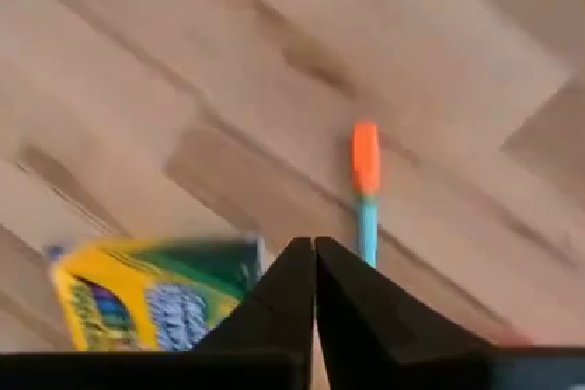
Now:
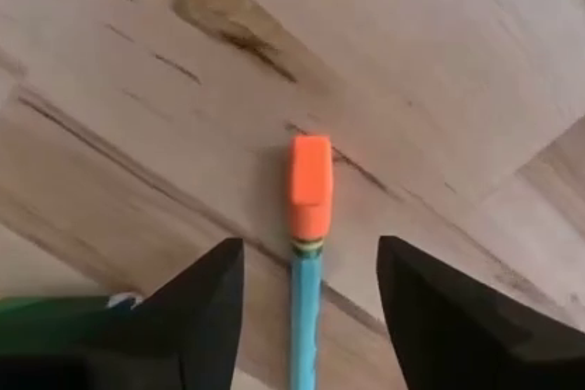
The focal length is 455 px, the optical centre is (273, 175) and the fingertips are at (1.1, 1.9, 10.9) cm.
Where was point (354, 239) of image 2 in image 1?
[401, 195]
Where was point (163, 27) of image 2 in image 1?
[277, 69]
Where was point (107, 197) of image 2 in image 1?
[245, 171]
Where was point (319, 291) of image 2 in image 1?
[376, 229]
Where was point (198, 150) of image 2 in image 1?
[298, 140]
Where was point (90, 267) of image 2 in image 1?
[233, 217]
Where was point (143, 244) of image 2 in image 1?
[265, 201]
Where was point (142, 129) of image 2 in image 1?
[266, 128]
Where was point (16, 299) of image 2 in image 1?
[186, 238]
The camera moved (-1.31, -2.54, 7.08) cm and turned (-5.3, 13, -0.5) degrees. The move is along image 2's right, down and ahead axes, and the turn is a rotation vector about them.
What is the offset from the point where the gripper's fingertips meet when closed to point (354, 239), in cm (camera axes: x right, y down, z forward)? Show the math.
In image 1: (401, 195)
Lens distortion: small
Without the rotation = (401, 195) rotated by (5.3, -13, 0.5) degrees = (295, 153)
Parallax in y = 153 - 239 = -86 px
Pixels from centre = 153 - 175 = -22 px
Depth = (focal length * move down - pixels from centre * move ahead) / parallax = (455 * (-2.54) - (-22) * 7.08) / (-86) = (-1155.7 - (-155.76)) / (-86) = -999.94 / (-86) = 11.6 cm
Right of the camera = (x - centre x) * depth / focal length = (354 - 273) * 11.6 / 455 = 2.1 cm
Down from the camera = (y - centre y) * depth / focal length = (239 - 175) * 11.6 / 455 = 1.6 cm
From the fingertips = (right, down, depth) - fingertips = (2.1, 1.6, 11.6) - (1.1, 1.9, 10.9) = (1.0, -0.3, 0.7) cm
If I closed now, would that point be between the fingertips? maybe
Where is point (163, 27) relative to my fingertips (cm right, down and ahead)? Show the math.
In image 1: (277, 69)
Lens distortion: small
Without the rotation = (277, 69) rotated by (5.3, -13, 0.5) degrees = (172, 20)
Parallax in x = 172 - 163 = 9 px, too small to triangulate
Estimated depth: about 9.4 cm
Right of the camera = (x - centre x) * depth / focal length = (163 - 273) * 9.4 / 455 = -2.3 cm
Down from the camera = (y - centre y) * depth / focal length = (27 - 175) * 9.4 / 455 = -3.1 cm
From the fingertips = (right, down, depth) - fingertips = (-2.3, -3.1, 9.4) - (1.1, 1.9, 10.9) = (-3.4, -5.0, -1.5) cm
If I closed now, would that point be between the fingertips? no
